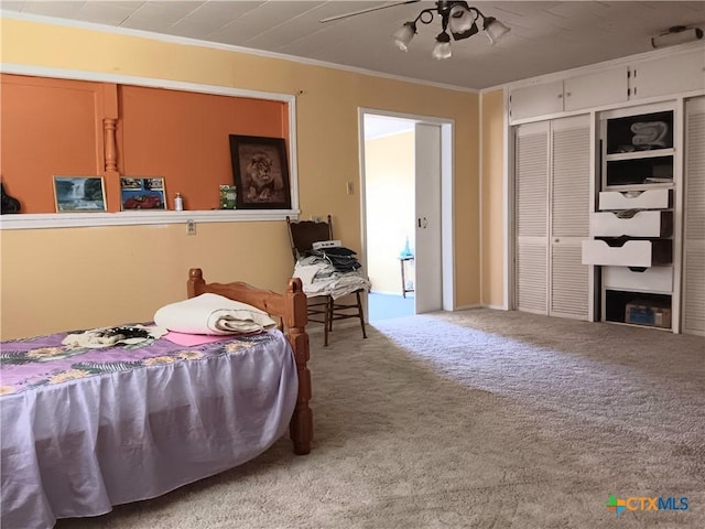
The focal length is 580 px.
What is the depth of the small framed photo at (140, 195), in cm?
413.7
